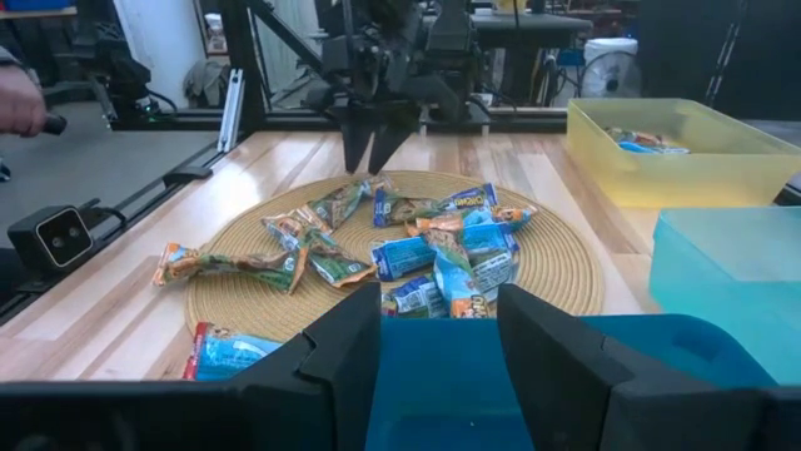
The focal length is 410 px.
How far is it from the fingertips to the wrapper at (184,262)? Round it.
31 cm.
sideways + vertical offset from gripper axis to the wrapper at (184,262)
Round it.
20 cm to the left, 9 cm down.
